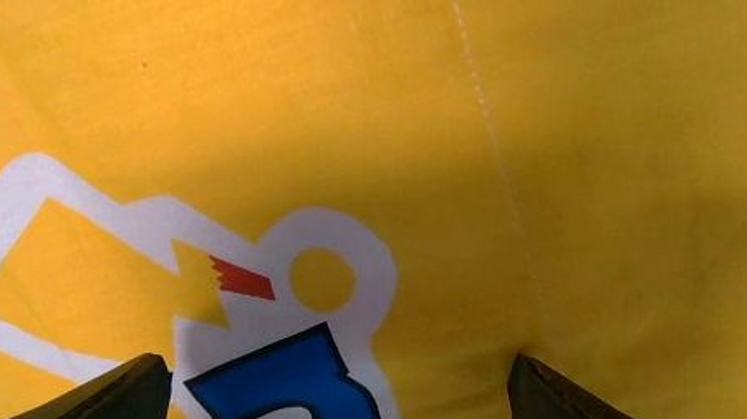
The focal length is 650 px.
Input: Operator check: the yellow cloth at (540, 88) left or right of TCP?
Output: right
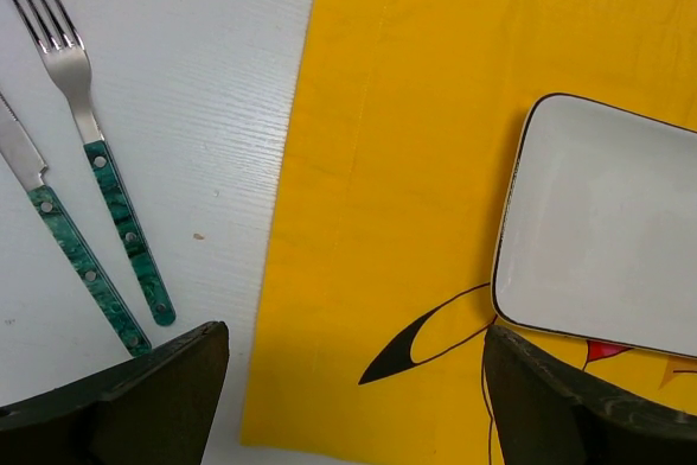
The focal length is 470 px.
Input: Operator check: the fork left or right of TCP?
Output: left
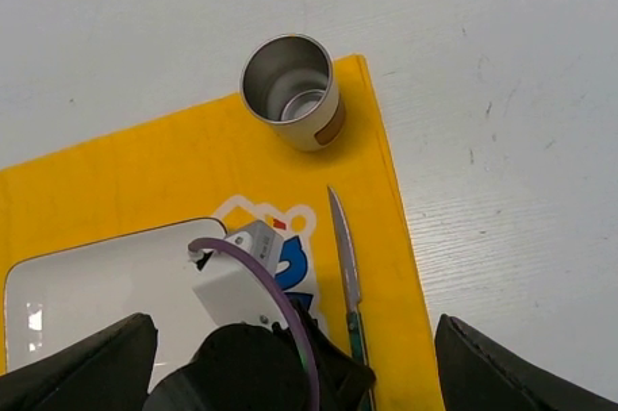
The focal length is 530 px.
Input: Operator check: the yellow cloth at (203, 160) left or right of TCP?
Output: left
